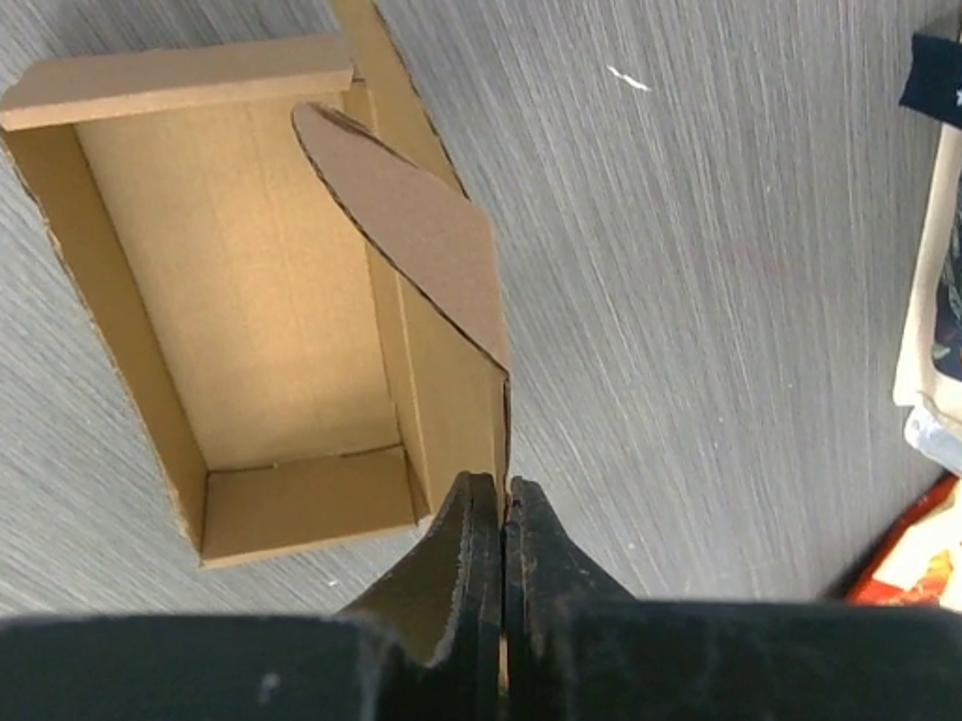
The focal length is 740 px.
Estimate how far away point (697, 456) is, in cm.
48.2
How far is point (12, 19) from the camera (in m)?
0.215
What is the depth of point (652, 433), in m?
0.449
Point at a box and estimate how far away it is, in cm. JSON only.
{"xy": [287, 283], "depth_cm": 28.6}
